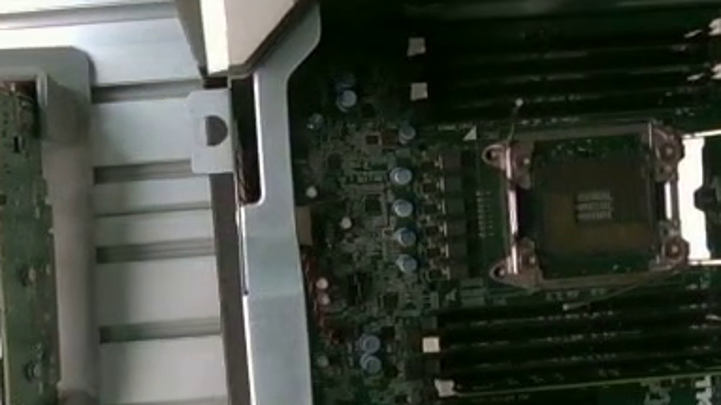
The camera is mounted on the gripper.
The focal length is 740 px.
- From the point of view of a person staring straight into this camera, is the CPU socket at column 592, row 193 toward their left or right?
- left
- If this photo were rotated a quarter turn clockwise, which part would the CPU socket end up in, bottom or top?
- bottom
